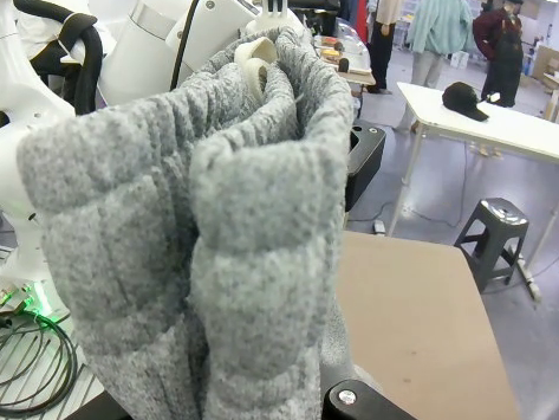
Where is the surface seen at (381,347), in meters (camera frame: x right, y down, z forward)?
(0.162, 0.214, 0.638)

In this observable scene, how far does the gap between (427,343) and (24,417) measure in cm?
68.3

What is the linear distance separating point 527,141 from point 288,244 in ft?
6.709

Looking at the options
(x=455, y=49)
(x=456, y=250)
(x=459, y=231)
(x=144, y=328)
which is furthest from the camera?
(x=455, y=49)

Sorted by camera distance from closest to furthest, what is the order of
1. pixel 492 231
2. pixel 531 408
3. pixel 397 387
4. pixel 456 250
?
pixel 397 387 < pixel 456 250 < pixel 531 408 < pixel 492 231

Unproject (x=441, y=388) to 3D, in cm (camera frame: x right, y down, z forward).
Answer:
(24.7, 26.5, 57.4)

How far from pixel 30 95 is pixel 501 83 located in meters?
3.883

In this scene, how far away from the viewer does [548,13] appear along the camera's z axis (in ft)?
17.282

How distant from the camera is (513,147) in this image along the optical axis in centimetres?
166.8

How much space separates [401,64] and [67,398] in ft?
19.359

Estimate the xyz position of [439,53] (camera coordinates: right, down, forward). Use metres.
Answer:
(1.461, -1.400, 3.516)

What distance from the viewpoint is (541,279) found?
230.2cm

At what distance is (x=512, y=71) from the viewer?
11.142 ft

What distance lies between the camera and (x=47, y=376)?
642mm

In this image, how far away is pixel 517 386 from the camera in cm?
161.9

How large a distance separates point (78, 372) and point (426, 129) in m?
1.540

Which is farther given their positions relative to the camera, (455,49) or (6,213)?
(455,49)

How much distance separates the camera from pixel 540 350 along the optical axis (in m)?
1.802

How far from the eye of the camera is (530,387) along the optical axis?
1.607 metres

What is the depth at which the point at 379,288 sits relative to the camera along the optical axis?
0.756 m

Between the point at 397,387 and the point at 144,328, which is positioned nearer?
the point at 144,328

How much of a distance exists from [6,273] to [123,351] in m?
0.843
